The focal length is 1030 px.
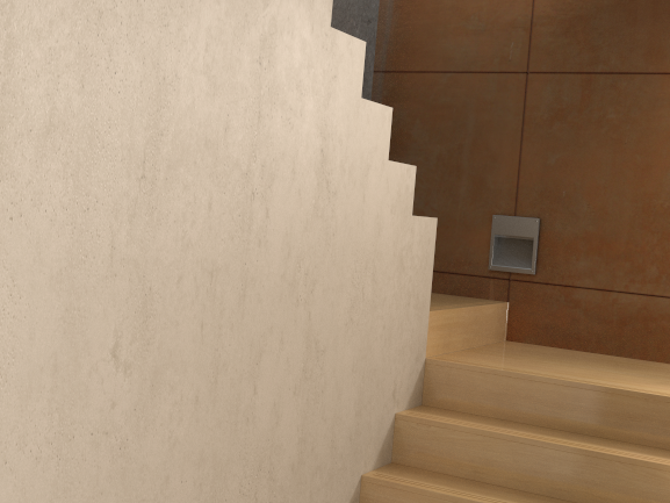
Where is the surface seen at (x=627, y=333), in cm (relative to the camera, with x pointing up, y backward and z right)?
(-36, -465, 128)

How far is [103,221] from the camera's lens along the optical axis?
2225 millimetres

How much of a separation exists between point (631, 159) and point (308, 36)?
219cm

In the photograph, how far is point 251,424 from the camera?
9.44 feet

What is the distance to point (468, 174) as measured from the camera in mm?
4981

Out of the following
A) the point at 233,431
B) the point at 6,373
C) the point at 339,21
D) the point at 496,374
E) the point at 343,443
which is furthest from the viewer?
the point at 339,21

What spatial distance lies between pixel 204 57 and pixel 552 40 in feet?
8.86

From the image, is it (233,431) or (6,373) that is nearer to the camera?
(6,373)

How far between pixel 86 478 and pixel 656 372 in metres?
2.70

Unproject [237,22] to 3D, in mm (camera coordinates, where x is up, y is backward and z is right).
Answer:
(589, -2620, -251)

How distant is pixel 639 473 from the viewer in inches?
134

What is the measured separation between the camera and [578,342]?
475 centimetres

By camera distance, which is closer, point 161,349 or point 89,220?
point 89,220

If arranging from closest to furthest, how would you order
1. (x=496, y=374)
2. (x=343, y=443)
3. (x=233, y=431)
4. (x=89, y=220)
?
(x=89, y=220) < (x=233, y=431) < (x=343, y=443) < (x=496, y=374)

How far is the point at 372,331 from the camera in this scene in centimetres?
354

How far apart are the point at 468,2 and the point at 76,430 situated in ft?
11.2

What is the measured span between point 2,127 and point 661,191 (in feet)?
11.0

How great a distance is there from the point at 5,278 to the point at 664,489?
7.52 ft

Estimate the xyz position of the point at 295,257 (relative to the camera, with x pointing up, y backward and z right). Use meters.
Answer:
(-0.02, -3.01, -0.12)

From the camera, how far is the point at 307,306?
10.2 ft

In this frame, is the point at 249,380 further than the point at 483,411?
No

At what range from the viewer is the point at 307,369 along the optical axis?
10.3ft

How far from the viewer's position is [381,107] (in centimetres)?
344
